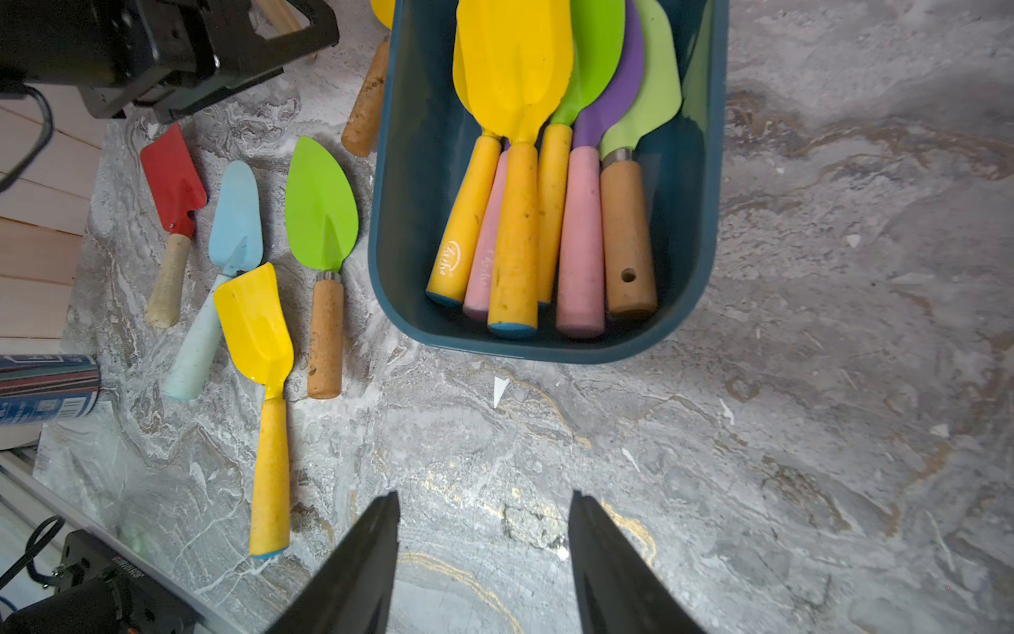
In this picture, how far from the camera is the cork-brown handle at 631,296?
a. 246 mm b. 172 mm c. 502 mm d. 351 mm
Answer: b. 172 mm
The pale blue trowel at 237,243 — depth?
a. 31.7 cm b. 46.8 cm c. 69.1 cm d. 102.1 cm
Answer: a. 31.7 cm
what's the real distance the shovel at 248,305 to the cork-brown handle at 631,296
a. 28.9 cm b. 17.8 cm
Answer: a. 28.9 cm
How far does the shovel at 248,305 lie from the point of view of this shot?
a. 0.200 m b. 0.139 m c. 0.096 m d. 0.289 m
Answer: d. 0.289 m
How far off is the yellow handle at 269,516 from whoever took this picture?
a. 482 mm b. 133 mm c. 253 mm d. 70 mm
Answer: c. 253 mm
